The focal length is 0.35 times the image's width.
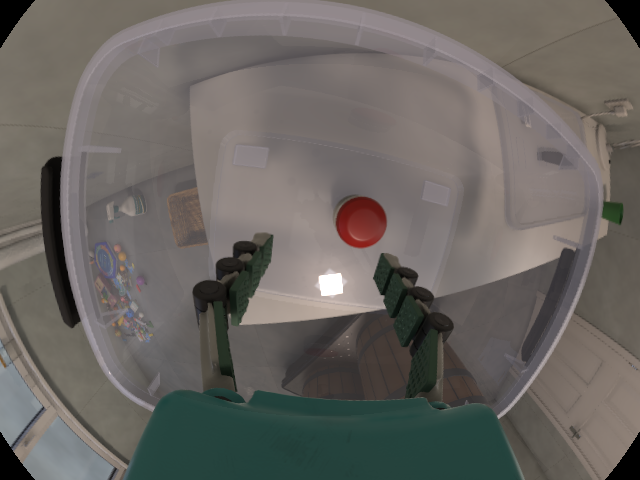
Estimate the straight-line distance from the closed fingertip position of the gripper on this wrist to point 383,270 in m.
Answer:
0.040

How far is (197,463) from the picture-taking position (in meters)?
0.019

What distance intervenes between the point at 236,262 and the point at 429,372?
99mm

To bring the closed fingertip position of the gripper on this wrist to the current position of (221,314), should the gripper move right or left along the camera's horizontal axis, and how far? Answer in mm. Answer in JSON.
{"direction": "left", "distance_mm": 40}

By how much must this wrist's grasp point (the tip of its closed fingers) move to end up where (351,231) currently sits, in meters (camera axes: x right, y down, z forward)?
(0.032, -0.028, 0.103)

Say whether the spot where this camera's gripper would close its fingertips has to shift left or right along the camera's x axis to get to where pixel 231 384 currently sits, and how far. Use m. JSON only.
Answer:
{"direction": "left", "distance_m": 0.031}

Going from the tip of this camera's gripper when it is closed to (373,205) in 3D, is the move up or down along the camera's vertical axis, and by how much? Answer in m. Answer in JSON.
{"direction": "up", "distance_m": 0.057}

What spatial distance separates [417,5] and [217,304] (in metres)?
0.333

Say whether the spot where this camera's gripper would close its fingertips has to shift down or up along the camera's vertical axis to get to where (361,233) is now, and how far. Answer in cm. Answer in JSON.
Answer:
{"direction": "up", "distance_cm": 2.5}

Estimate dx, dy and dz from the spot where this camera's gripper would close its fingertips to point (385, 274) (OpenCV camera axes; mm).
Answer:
(39, 5, -6)

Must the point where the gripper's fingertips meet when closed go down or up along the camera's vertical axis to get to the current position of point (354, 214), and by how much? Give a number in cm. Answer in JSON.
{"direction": "up", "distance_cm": 4.6}

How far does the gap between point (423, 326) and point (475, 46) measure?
0.402m

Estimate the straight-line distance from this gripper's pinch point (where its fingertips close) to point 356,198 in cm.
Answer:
12.6

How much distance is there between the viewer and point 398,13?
157 millimetres

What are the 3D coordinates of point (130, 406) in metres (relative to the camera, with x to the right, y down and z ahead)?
(-1.504, 1.322, 0.963)

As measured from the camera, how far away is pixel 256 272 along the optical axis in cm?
12.0

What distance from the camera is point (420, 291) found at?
4.44 inches

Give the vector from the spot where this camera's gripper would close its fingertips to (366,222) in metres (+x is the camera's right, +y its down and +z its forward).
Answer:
(0.049, -0.038, 0.101)

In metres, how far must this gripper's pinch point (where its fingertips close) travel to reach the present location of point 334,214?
0.145

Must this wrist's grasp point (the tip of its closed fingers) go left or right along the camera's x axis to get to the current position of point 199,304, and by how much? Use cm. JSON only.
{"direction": "left", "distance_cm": 5.2}
